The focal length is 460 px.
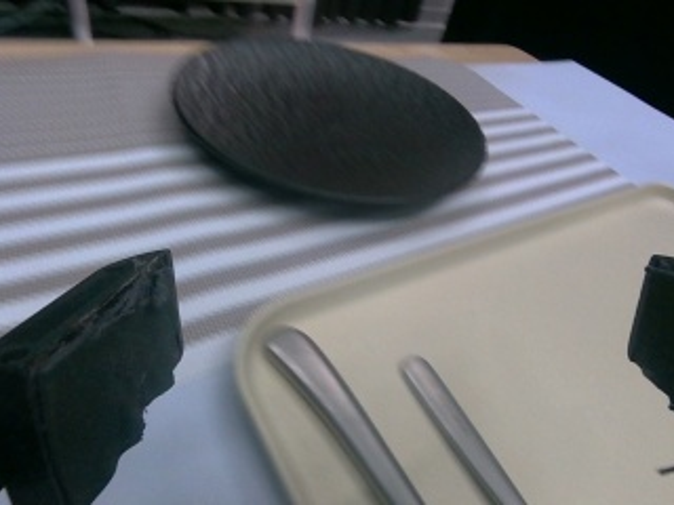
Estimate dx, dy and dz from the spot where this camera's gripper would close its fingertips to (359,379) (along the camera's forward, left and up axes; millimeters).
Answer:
(70, 7, -43)

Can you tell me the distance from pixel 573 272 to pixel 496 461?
14.0cm

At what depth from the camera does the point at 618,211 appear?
0.32 metres

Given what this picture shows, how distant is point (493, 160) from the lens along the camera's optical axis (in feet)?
1.13

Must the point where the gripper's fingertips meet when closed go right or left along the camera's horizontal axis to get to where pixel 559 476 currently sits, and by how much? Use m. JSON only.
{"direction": "right", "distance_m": 0.069}

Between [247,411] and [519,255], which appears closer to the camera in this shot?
[247,411]

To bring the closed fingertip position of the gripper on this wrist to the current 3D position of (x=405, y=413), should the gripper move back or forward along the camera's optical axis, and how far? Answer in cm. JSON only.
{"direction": "forward", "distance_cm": 6.3}

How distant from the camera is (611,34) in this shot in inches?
41.78

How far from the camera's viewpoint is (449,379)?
19.1 cm

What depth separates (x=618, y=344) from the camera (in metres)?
0.23

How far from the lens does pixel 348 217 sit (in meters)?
0.26

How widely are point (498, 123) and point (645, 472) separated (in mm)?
300

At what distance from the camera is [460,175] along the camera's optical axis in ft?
0.91

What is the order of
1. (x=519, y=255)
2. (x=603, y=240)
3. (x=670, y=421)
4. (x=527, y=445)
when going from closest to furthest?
(x=527, y=445) < (x=670, y=421) < (x=519, y=255) < (x=603, y=240)

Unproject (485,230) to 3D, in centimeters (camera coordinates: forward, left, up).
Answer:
(27.8, -9.2, 1.4)

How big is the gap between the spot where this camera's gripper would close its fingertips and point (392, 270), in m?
0.11

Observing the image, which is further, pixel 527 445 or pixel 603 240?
pixel 603 240

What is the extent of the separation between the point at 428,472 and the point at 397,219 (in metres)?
0.14

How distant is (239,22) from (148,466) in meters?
2.28

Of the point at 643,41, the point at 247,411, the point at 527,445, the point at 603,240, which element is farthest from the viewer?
the point at 643,41

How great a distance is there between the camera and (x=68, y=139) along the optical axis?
26.0cm

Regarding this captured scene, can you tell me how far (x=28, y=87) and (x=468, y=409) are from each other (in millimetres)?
311

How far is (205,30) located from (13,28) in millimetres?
673

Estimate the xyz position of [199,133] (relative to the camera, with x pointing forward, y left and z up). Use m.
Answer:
(0.248, 0.073, 0.063)

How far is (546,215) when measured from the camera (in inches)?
10.98

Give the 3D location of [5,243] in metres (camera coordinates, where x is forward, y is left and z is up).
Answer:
(0.201, 0.140, 0.004)
